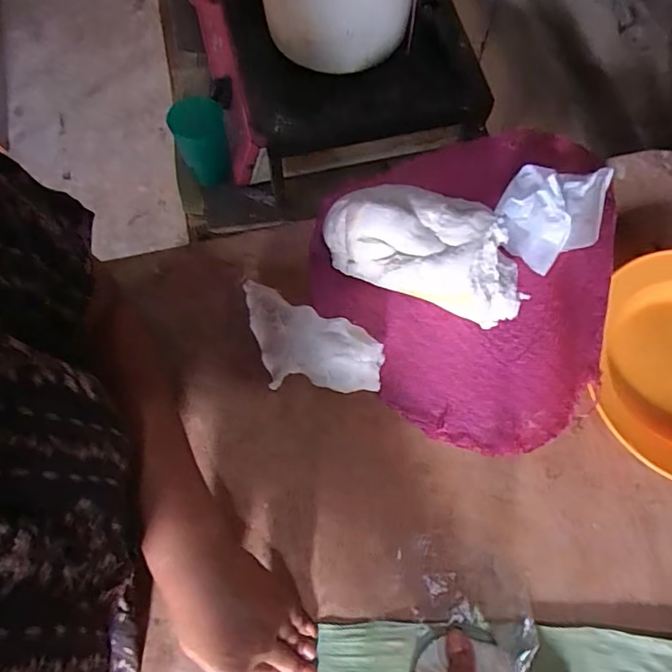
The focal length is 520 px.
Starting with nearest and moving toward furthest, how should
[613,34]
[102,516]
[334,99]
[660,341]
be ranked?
1. [102,516]
2. [660,341]
3. [334,99]
4. [613,34]

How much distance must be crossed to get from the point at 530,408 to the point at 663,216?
0.273 meters

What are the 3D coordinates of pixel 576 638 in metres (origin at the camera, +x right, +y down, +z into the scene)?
(0.201, 0.253, 0.432)

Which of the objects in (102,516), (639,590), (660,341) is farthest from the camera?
(660,341)

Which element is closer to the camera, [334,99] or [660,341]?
[660,341]

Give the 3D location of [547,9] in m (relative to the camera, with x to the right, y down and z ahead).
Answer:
(0.349, -0.539, 0.852)

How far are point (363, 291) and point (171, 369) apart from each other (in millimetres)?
201

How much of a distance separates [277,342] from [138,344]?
0.465 ft

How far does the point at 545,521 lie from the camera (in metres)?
0.464

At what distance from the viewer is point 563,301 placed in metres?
0.492

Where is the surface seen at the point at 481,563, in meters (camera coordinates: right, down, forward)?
(0.126, 0.197, 0.447)

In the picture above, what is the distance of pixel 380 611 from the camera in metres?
0.441

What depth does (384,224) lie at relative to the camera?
1.479 feet

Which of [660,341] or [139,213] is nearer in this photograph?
[660,341]

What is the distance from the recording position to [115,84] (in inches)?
70.80

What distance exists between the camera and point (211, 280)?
519mm

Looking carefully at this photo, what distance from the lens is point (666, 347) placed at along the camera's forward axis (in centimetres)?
51.5

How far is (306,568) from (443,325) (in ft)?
0.846

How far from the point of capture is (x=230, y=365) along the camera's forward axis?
1.641ft

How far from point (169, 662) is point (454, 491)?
0.919 ft

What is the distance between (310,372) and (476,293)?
16.5cm

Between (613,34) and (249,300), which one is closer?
(249,300)

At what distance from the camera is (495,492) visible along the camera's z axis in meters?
0.468
